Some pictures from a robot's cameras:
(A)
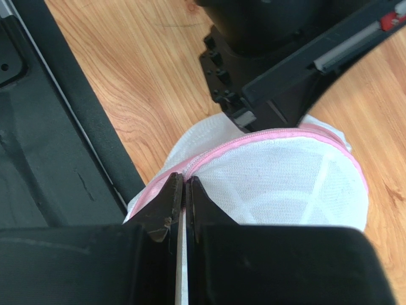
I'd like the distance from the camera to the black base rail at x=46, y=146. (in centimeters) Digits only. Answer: 23.0
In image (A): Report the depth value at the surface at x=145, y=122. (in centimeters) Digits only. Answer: 24.3
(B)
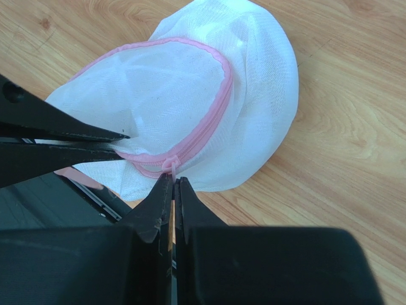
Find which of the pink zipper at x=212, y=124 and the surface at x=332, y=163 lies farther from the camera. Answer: surface at x=332, y=163
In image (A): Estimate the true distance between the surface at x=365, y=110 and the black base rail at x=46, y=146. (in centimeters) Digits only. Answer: 29.6
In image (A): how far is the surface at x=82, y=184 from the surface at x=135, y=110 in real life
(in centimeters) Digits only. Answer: 8.1
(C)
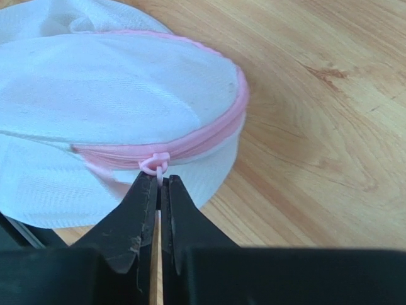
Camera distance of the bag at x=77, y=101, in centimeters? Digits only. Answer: 14.3
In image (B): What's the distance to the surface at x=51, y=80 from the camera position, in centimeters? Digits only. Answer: 31.0
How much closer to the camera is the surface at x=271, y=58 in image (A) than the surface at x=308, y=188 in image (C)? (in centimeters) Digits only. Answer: 12.4
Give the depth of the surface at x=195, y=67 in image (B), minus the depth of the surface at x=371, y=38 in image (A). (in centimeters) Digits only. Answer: 6.3
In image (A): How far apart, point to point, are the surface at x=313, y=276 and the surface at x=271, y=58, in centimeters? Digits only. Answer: 11.3
